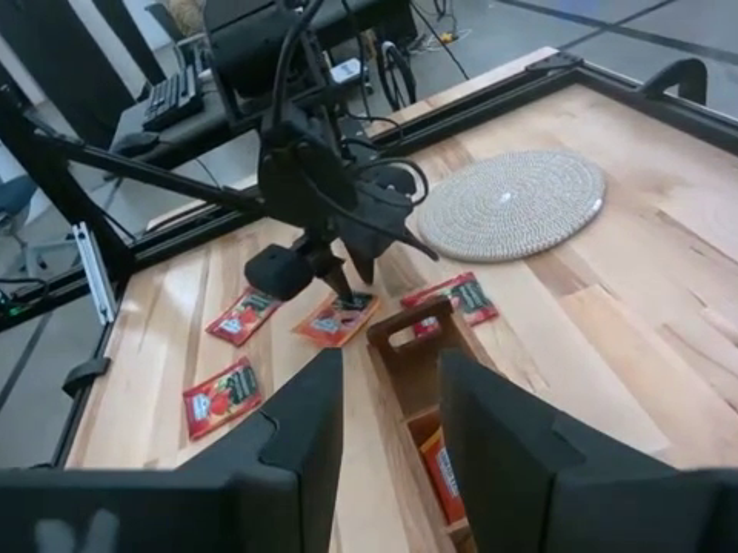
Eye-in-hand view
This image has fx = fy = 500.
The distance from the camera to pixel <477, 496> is 8 centimeters.
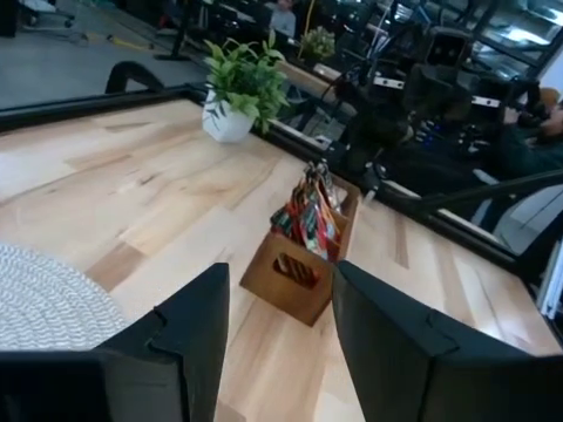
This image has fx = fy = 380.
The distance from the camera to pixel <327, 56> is 212 centimeters.
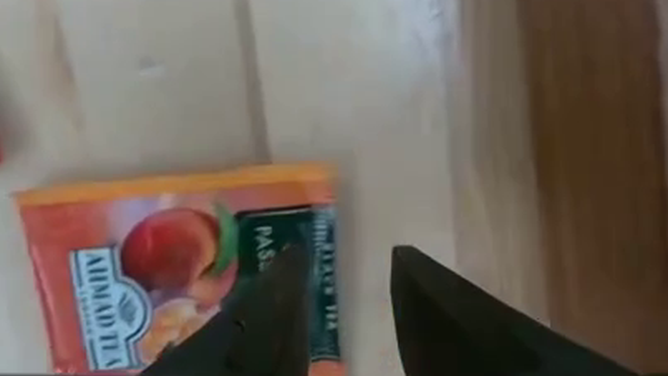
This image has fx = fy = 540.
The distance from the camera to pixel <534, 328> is 7 centimeters.
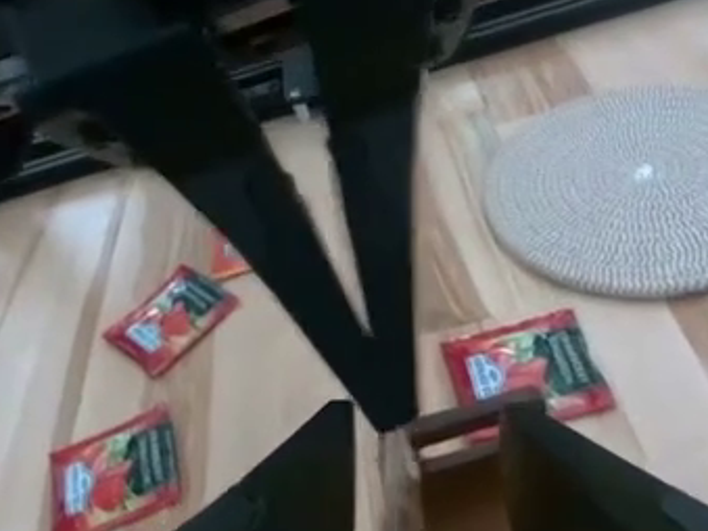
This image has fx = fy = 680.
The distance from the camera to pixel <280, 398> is 38 centimeters.
